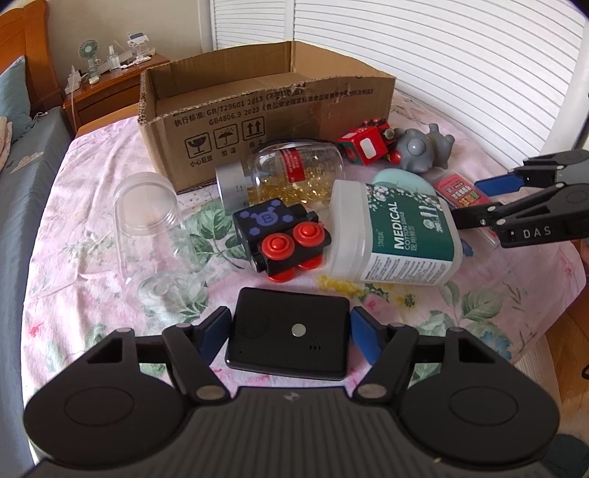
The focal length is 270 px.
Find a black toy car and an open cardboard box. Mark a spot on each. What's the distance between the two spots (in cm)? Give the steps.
Black toy car: at (283, 235), depth ≈ 16.4 cm
Open cardboard box: at (257, 107), depth ≈ 20.0 cm
Gap in the image plane ≈ 10.9 cm
Depth gap = 20.0 - 16.4 = 3.6 cm
Total distance = sqrt(gap in the image plane^2 + depth gap^2) = sqrt(10.9^2 + 3.6^2) = 11.5 cm
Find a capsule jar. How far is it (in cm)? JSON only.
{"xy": [291, 173], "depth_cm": 18.6}
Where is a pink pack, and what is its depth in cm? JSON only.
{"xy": [459, 191], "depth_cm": 22.2}
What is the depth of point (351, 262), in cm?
15.0
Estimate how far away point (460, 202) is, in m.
0.213
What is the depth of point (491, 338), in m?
0.144
